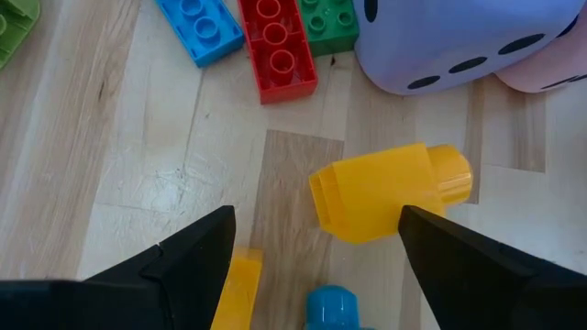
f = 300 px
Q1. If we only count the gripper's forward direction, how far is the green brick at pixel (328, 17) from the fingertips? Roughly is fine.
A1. 7 centimeters from the fingertips.

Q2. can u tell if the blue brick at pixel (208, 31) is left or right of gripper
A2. I'm going with left.

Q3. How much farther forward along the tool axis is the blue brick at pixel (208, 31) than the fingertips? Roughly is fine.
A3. Around 8 centimeters to go.

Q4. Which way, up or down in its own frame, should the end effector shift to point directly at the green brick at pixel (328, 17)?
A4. Move the gripper up.

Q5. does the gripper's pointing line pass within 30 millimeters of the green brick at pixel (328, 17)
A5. no

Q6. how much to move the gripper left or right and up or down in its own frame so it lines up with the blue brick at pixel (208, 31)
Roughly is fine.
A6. Shift 6 centimeters left and 7 centimeters up.

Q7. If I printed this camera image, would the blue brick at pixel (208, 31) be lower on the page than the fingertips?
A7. No.

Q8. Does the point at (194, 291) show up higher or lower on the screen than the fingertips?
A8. In the photo, the point at (194, 291) appears lower than the fingertips.

